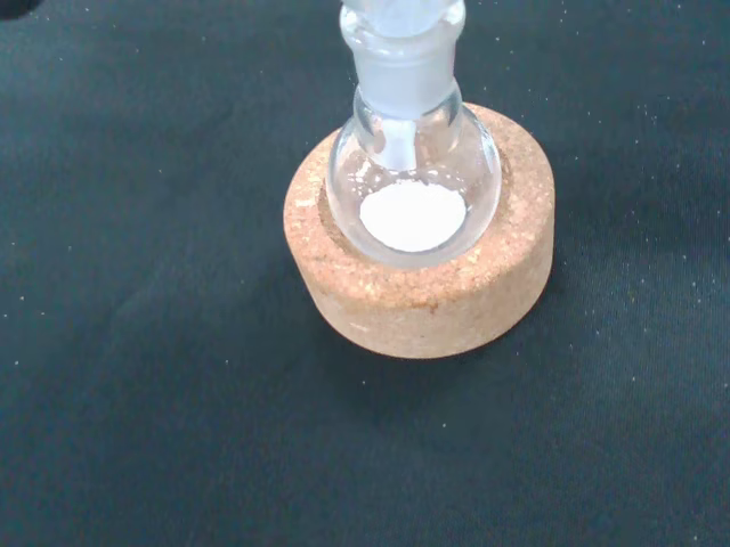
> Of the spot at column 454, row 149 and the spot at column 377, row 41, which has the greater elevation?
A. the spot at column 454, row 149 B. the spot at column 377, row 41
B
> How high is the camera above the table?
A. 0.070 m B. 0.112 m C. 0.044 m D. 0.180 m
D
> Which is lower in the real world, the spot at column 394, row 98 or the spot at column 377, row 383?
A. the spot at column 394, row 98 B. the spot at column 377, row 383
B
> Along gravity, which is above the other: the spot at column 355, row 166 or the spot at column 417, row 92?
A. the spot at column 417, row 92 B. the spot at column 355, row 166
A
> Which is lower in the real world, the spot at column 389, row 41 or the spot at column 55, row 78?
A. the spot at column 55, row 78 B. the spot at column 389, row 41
A
